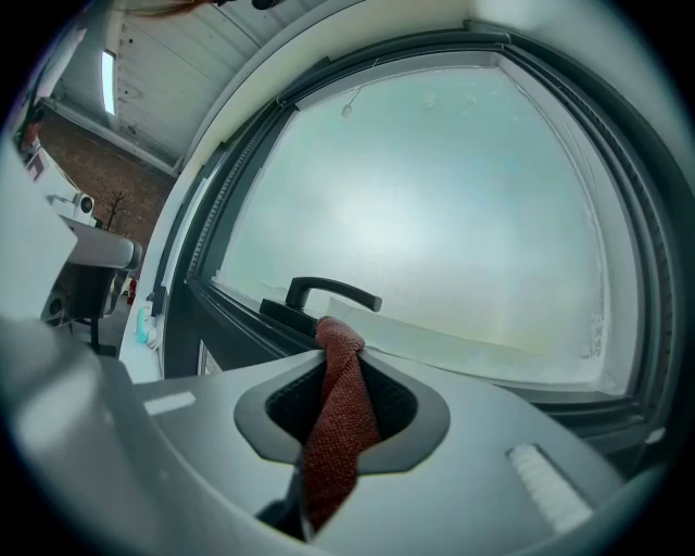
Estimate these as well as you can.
depth of pixel (494, 255) - 0.143 m
pixel (280, 245) z-depth - 0.302 m
depth reading for pixel (446, 262) - 0.166 m
pixel (206, 315) depth from viewpoint - 0.246 m
larger camera distance pixel (285, 353) or pixel (303, 168) - pixel (303, 168)
